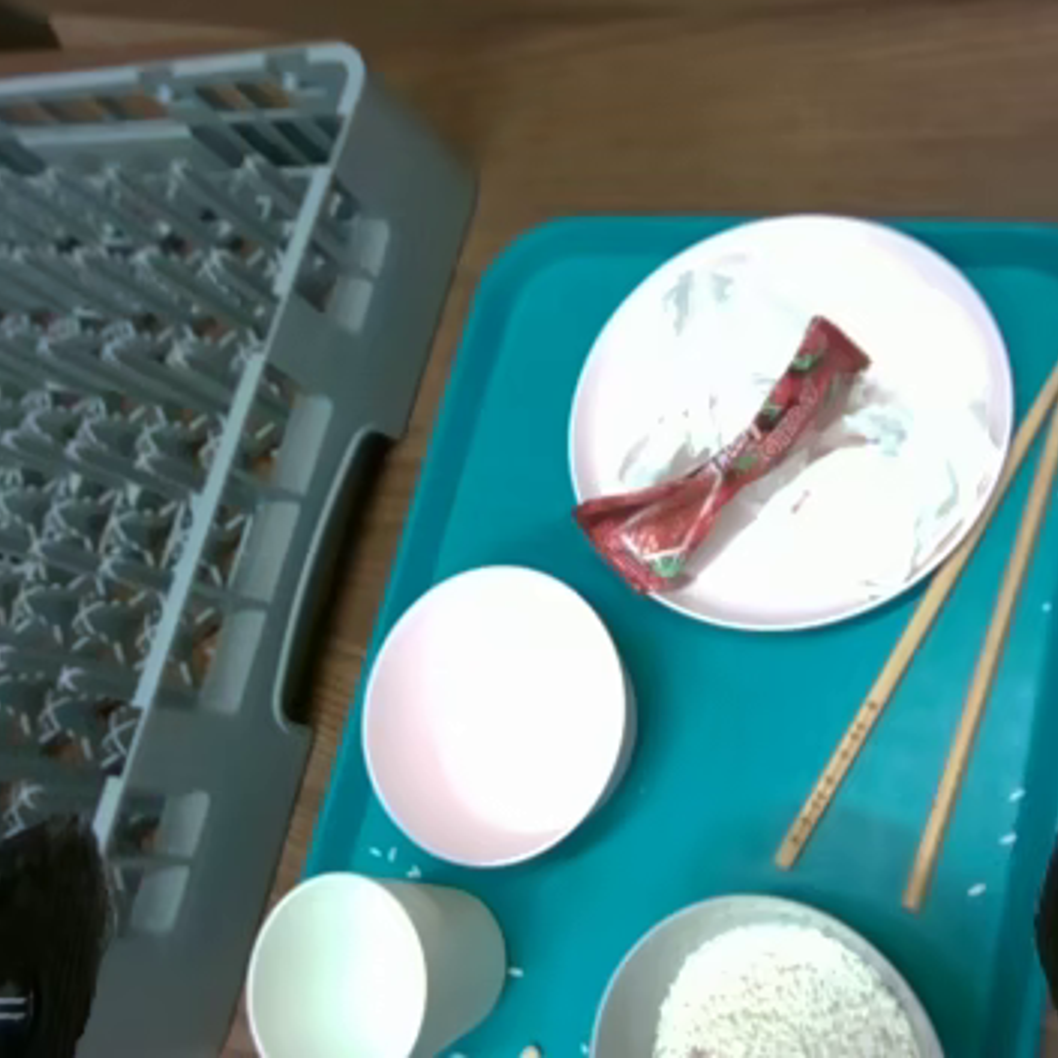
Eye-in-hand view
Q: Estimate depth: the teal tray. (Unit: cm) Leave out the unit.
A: 40.0
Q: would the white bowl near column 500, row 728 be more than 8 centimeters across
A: yes
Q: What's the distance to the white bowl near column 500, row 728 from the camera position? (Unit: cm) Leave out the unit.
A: 43.3
